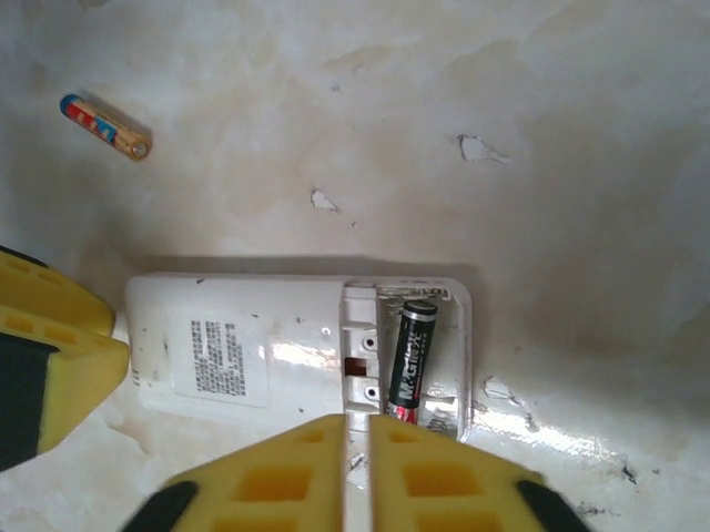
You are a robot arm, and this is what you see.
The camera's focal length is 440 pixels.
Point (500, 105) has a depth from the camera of 124 mm.
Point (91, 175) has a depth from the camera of 184 mm.
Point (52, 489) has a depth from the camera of 217 mm.
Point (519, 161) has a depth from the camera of 124 mm.
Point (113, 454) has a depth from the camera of 198 mm.
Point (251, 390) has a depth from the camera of 145 mm.
